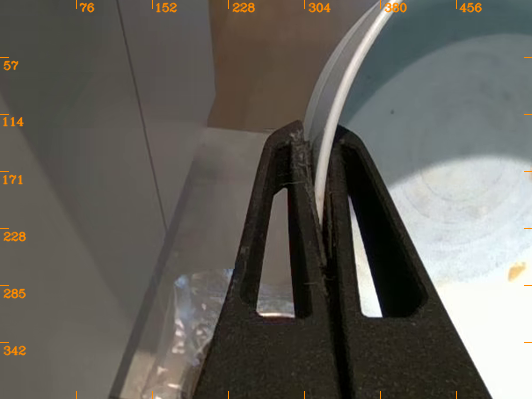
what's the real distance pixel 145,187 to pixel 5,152 ~345 mm
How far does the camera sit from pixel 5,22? ~408 mm
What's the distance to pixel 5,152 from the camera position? ~435 mm
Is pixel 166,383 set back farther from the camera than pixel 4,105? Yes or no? Yes
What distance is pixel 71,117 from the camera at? ~532 mm
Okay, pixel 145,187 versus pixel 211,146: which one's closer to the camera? Pixel 145,187
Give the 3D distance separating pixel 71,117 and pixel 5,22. ~135 mm
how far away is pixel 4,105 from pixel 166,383 ~304 mm
